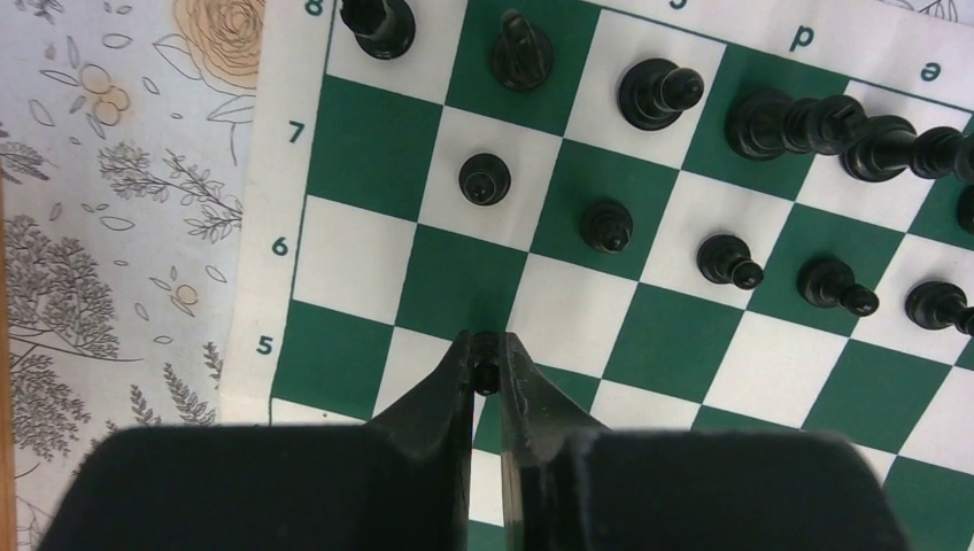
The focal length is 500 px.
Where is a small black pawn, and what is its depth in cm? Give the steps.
Pixel: (829, 289)
Endpoints: (798, 276), (874, 294)
Apparent size = sqrt((874 - 798)^2 + (294 - 276)^2) = 78 px
True size: about 2.2 cm
Distance from the camera = focal length * true size / apparent size = 500 * 2.2 / 78 = 14.1 cm
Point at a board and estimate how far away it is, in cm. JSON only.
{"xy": [384, 266], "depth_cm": 16.4}
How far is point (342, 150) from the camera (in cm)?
15.4
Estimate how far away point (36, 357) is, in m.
0.18
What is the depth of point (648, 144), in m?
0.15
